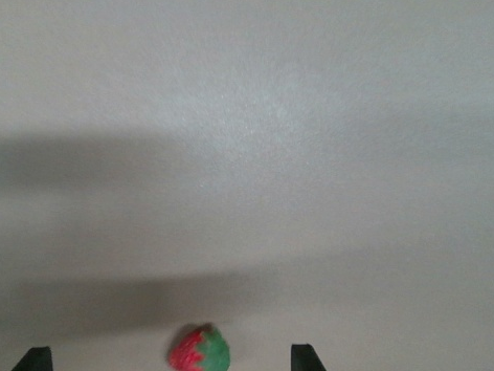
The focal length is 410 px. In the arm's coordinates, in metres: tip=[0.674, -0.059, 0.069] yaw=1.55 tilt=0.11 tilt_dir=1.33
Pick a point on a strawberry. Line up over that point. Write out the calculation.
Strawberry: at (200, 357)
Where the gripper would land: (165, 289)
Error right in the picture ≈ 0.018 m
Error up in the picture ≈ -0.031 m
Picture right, in the arm's axes = (cos(yaw), sin(yaw)) = (cos(1.55), sin(1.55)) = (0.021, 1.000)
Picture up, in the arm's axes = (-sin(yaw), cos(yaw)) = (-1.000, 0.021)
Move = error right · picture right + error up · picture up = 0.018 · (0.021, 1.000) + (-0.031) · (-1.000, 0.021) = (0.031, 0.017) m
New position = tip + move = (0.674, -0.059) + (0.031, 0.017) = (0.705, -0.042) m
Length of the move = √(0.031² + 0.017²) = 0.035 m
Lined up before the move (within 0.02 m)? 0.035 ≥ 0.02, so no
